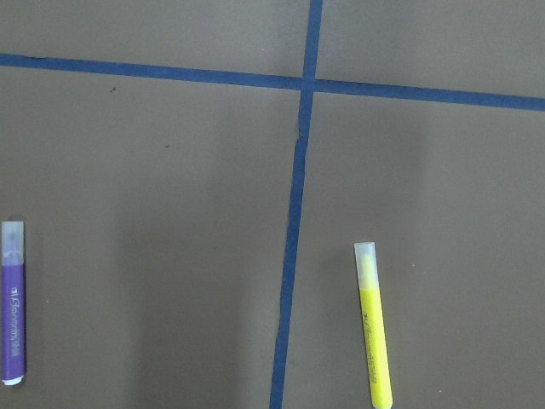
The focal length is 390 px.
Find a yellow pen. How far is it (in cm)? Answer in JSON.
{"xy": [373, 328], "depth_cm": 31.0}
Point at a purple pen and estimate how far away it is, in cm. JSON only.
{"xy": [13, 303], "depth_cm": 32.2}
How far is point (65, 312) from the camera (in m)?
0.328
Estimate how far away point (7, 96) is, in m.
0.330
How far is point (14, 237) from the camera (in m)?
0.326
